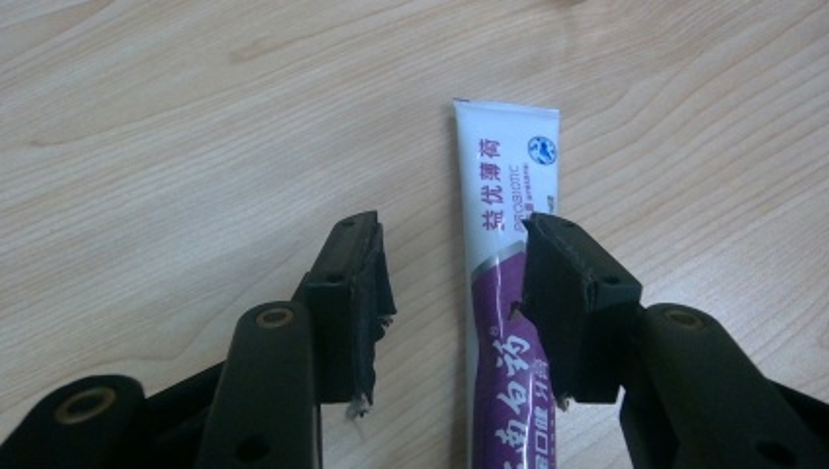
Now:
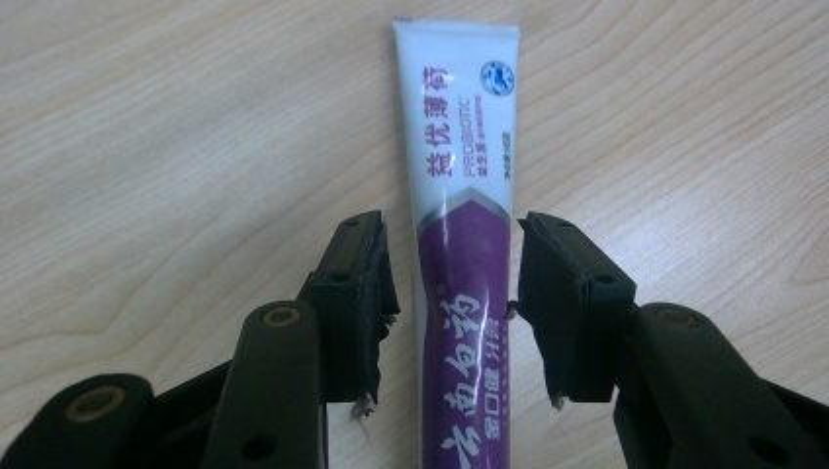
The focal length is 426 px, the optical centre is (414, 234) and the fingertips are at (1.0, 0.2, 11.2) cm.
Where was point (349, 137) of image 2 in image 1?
[409, 195]
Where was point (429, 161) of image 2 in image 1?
[484, 216]
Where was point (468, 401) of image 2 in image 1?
[519, 438]
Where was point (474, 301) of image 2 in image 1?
[524, 343]
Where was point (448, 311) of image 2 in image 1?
[501, 350]
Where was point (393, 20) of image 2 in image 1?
[453, 100]
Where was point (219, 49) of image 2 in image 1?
[304, 117]
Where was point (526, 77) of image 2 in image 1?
[565, 150]
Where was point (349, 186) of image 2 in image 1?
[407, 237]
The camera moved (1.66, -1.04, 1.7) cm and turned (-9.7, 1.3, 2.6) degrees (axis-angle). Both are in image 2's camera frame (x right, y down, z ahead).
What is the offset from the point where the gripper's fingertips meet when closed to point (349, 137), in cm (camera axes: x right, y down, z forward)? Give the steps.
Same point in image 1: (409, 195)
Lens distortion: small
With the camera's turn undone = (409, 195) rotated by (9.7, -1.3, -2.6) degrees = (396, 121)
Parallax in x = 396 - 349 = 47 px
Pixels from centre = 396 - 414 = -18 px
Depth = (focal length * move right - pixels from centre * move ahead) / parallax = (426 * 1.66 - (-18) * 1.7) / 47 = (707.16 - (-30.6)) / 47 = 737.76 / 47 = 15.7 cm
Right of the camera = (x - centre x) * depth / focal length = (349 - 414) * 15.7 / 426 = -2.4 cm
Down from the camera = (y - centre y) * depth / focal length = (137 - 234) * 15.7 / 426 = -3.6 cm
Offset = (right, down, depth) - fingertips = (-2.4, -3.6, 15.7) - (1.0, 0.2, 11.2) = (-3.4, -3.8, 4.5) cm
If I closed now, would that point be between the fingertips? no
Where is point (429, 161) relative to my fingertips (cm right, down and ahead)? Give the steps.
Same point in image 1: (484, 216)
Lens distortion: small
With the camera's turn undone = (484, 216) rotated by (9.7, -1.3, -2.6) degrees = (473, 140)
Parallax in x = 473 - 429 = 44 px
Pixels from centre = 473 - 414 = 59 px
Depth = (focal length * move right - pixels from centre * move ahead) / parallax = (426 * 1.66 - 59 * 1.7) / 44 = (707.16 - 100.3) / 44 = 606.86 / 44 = 13.8 cm
Right of the camera = (x - centre x) * depth / focal length = (429 - 414) * 13.8 / 426 = 0.5 cm
Down from the camera = (y - centre y) * depth / focal length = (161 - 234) * 13.8 / 426 = -2.4 cm
Offset = (right, down, depth) - fingertips = (0.5, -2.4, 13.8) - (1.0, 0.2, 11.2) = (-0.5, -2.6, 2.6) cm
If I closed now, would that point be between the fingertips? no
